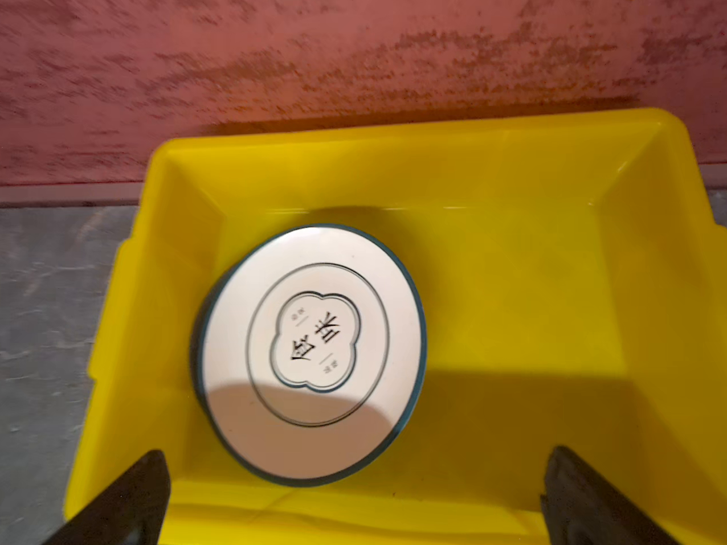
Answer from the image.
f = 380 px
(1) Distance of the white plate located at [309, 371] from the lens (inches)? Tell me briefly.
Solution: In camera coordinates, the white plate located at [309, 371] has a depth of 11.4in.
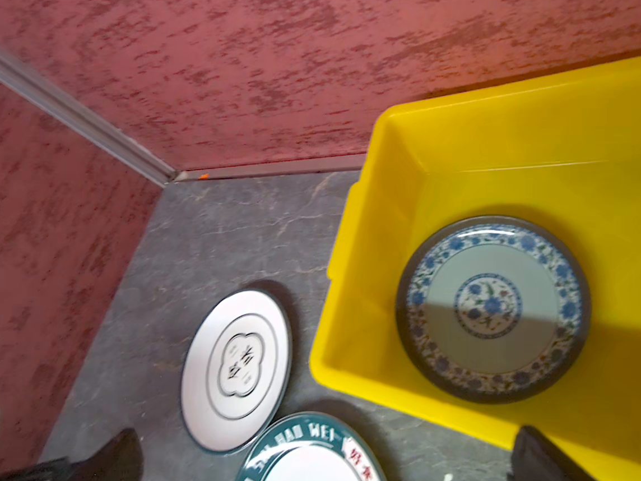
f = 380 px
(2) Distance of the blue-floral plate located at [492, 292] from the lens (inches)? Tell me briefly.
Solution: In camera coordinates, the blue-floral plate located at [492, 292] has a depth of 12.7in.
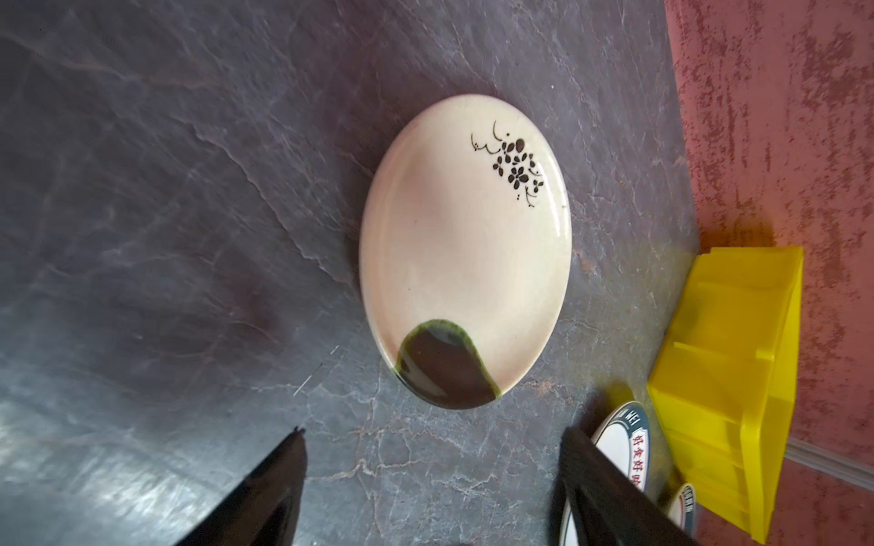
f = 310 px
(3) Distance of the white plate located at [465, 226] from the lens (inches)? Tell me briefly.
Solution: In camera coordinates, the white plate located at [465, 226] has a depth of 6.6in.
